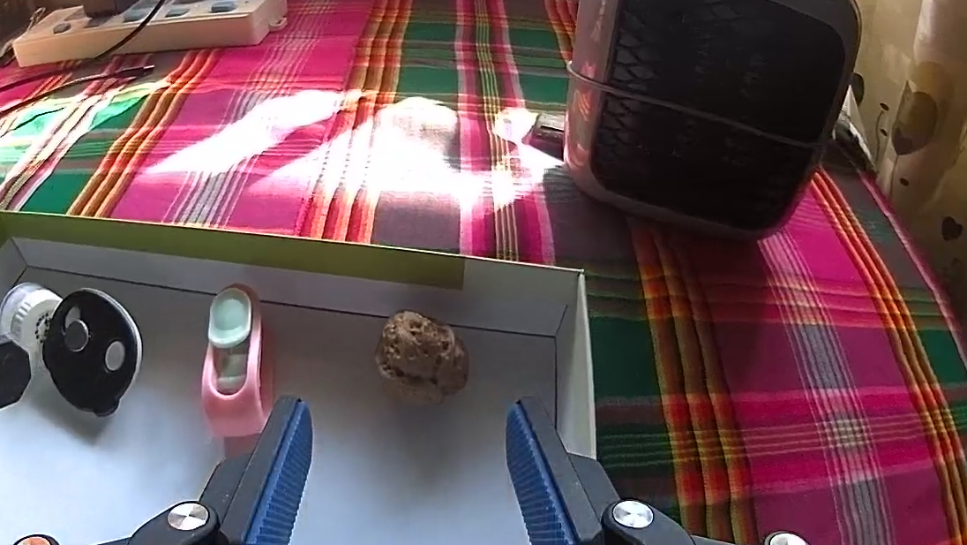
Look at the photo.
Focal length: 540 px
Not the pixel distance, the real one: how far is the pink clip located at x=238, y=382 from the small heater located at x=714, y=42? Give it in cm. Digits only. Answer: 20.0
Not the pixel distance, the real one: how far is the plaid cloth located at x=792, y=382 from the brown wrinkled nut located at x=419, y=358? Give it in cm. Digits only. Answer: 15.5
Tell me how wide the brown wrinkled nut located at x=419, y=358 is. Give it in cm. Digits only. Answer: 2.8
